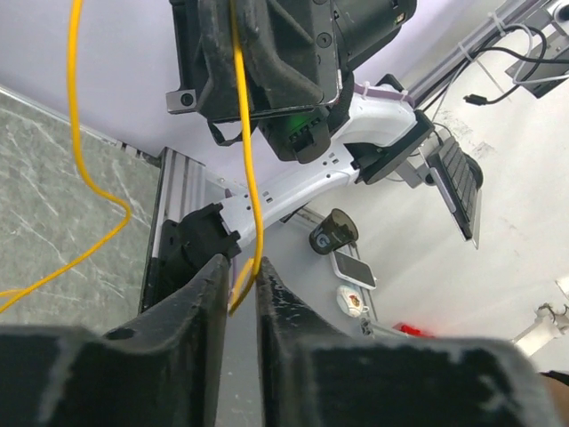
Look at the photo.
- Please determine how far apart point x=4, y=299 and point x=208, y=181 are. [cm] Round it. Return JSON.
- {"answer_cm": 45}
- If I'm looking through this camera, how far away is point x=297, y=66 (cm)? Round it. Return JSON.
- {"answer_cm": 16}
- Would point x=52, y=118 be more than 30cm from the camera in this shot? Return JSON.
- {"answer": true}
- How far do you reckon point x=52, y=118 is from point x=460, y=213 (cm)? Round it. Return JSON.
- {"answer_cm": 68}
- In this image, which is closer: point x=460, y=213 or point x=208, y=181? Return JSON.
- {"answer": "point x=460, y=213"}
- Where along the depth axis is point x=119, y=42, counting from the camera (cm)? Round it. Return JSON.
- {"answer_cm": 60}
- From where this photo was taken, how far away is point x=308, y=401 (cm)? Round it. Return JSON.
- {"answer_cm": 3}
